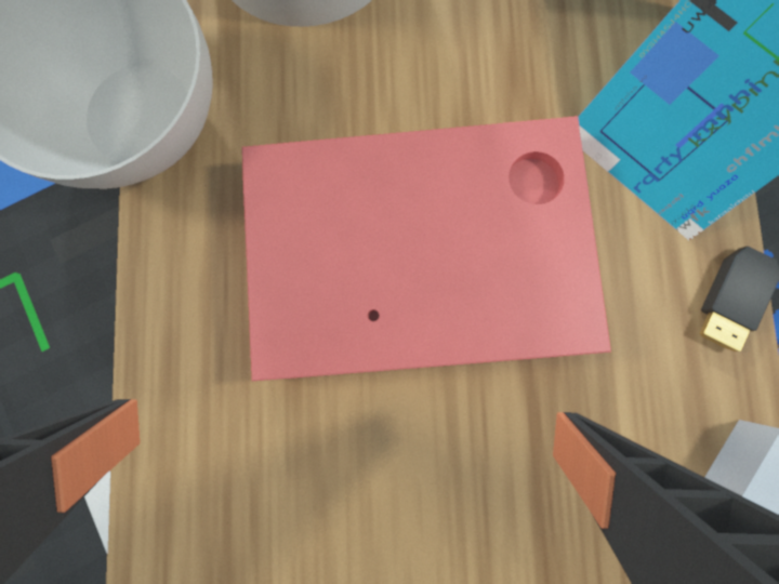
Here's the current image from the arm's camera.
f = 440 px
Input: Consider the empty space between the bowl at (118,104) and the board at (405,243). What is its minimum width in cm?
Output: approx. 1.5 cm
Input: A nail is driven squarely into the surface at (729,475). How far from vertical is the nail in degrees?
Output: approx. 90°
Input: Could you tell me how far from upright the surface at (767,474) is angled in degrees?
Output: approx. 90°
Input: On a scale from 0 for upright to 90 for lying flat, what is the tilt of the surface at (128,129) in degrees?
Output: approx. 90°
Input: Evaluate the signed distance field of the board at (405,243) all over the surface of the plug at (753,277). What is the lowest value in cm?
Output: approx. 4.1 cm
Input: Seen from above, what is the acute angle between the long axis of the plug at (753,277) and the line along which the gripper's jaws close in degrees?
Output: approx. 64°
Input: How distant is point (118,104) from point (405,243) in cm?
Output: approx. 13.3 cm
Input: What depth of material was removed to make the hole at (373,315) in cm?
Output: approx. 0.7 cm
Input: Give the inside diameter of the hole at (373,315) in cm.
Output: approx. 0.4 cm
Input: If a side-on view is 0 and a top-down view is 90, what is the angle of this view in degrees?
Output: approx. 83°
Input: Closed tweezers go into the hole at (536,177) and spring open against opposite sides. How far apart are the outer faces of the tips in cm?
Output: approx. 2.0 cm
